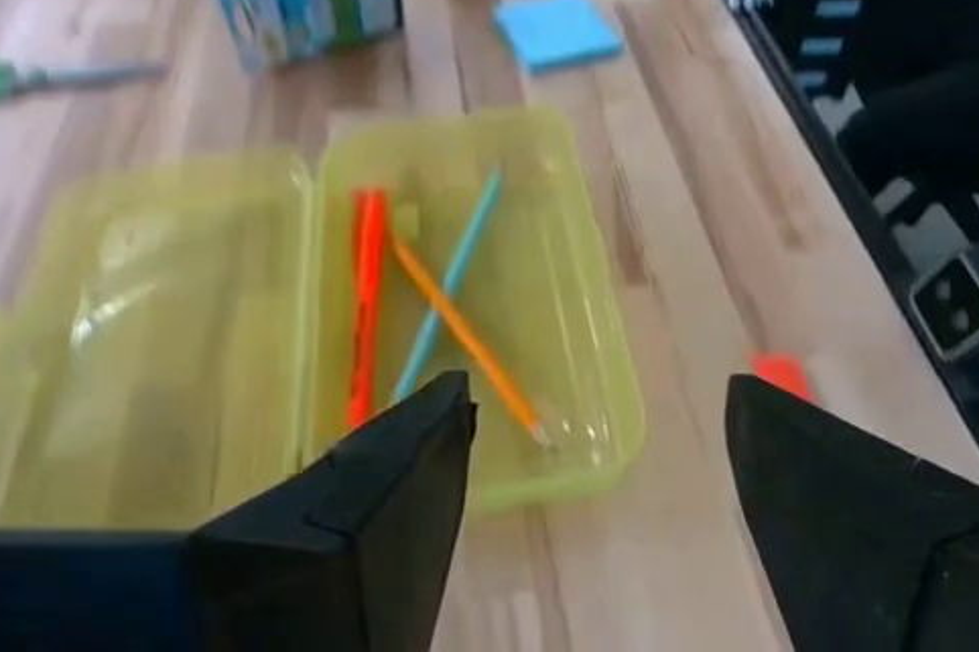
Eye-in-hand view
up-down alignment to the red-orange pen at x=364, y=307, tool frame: Down: 0.07 metres.
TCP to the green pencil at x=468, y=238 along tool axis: 0.26 metres.
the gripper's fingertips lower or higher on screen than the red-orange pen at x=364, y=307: Lower.
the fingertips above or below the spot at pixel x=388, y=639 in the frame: Above.
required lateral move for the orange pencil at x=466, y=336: Left.
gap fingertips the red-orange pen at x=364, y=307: 0.25 metres.
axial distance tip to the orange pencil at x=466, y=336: 0.20 metres.
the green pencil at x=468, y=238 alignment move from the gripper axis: Left: 0.06 metres, down: 0.04 metres.
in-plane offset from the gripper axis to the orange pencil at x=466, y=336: Left: 0.05 metres, down: 0.08 metres.
